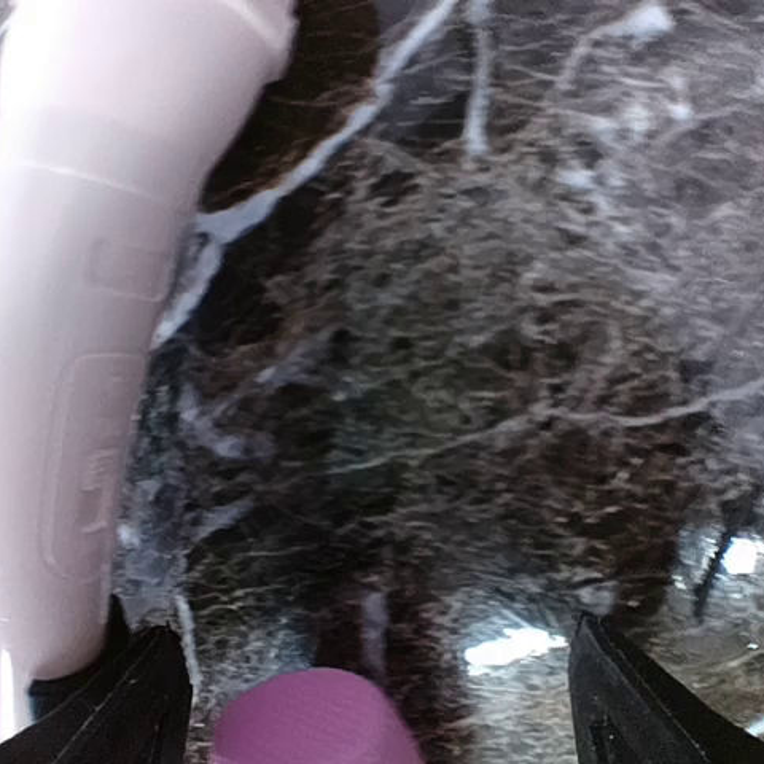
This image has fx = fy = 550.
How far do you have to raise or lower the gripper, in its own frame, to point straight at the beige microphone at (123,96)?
up 9.5 centimetres
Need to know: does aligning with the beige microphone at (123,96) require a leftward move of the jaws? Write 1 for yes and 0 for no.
1
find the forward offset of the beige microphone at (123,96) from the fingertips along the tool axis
0.5 centimetres
